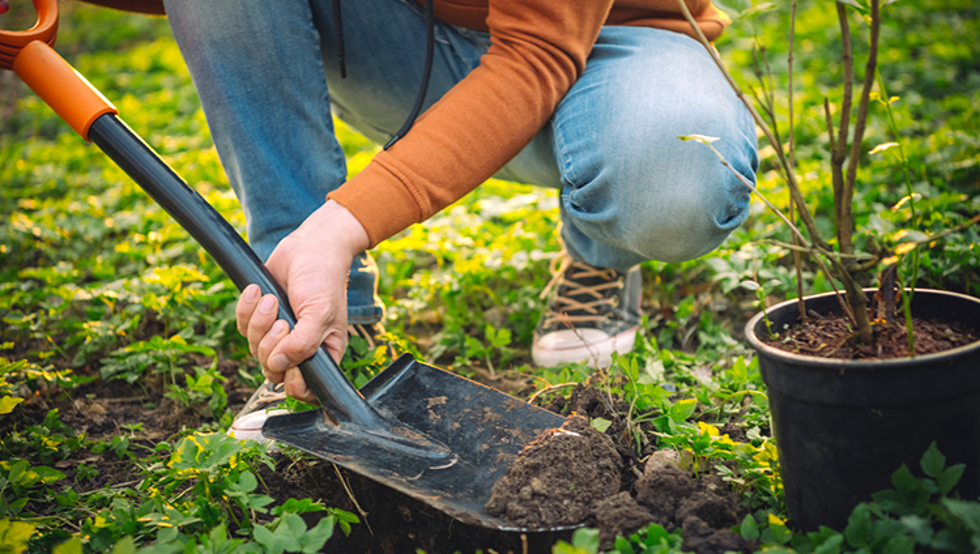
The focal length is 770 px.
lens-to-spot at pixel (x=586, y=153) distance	834 millimeters
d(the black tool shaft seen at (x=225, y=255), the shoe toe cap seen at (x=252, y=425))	188 millimeters
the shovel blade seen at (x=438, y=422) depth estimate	797 millimeters
